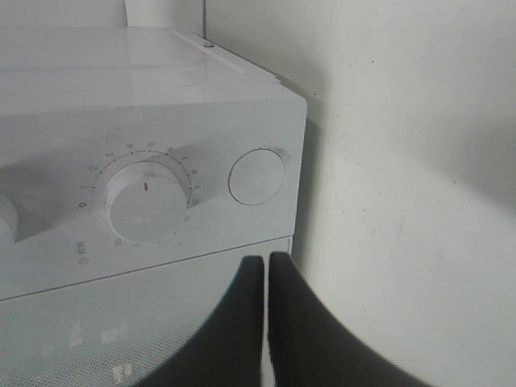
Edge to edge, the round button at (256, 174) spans 3.6 centimeters.
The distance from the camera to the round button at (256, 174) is 22.9 centimeters.
